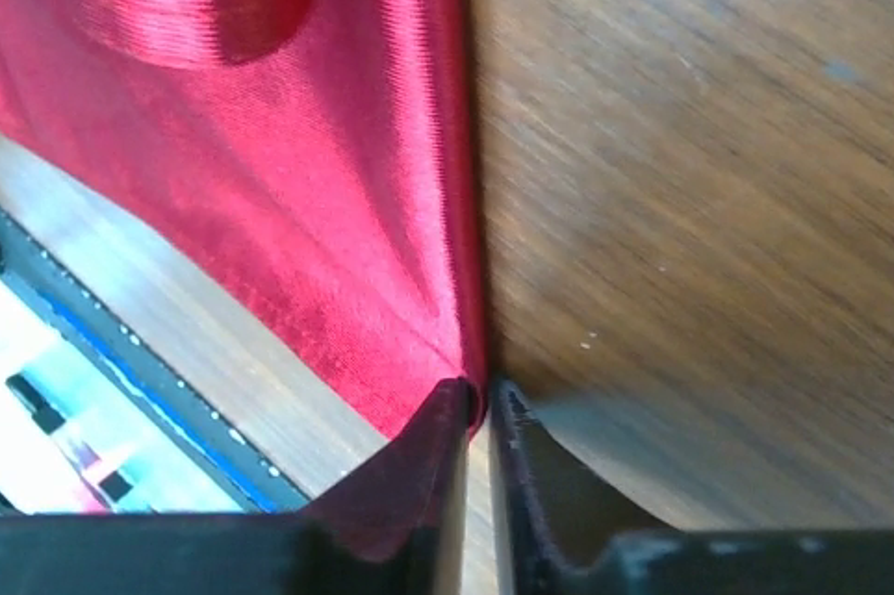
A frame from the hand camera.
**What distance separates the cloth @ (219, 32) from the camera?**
3.3 inches

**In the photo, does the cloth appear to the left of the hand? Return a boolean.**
true

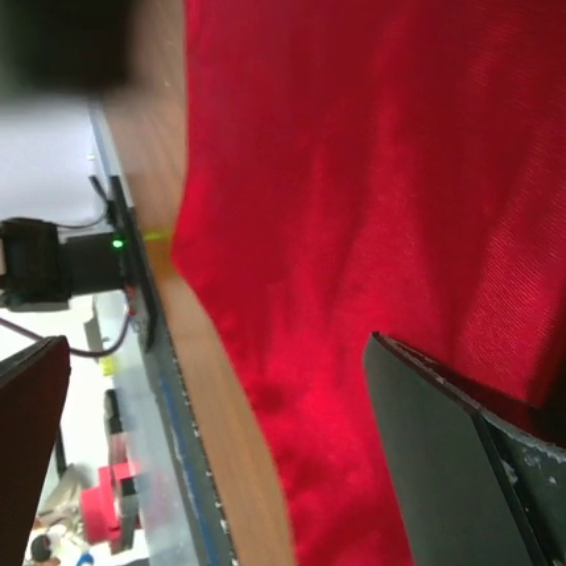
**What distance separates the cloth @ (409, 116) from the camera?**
5.0 inches

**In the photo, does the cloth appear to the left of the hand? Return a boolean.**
false

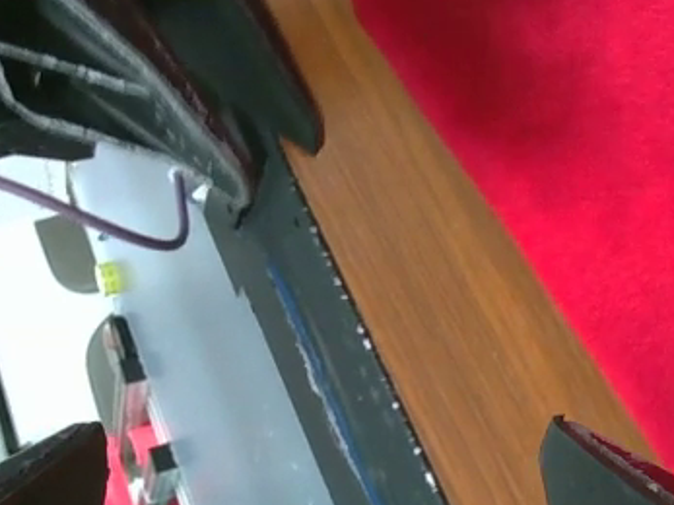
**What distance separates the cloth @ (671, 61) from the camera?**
6.7 inches

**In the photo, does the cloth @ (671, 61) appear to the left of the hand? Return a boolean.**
false

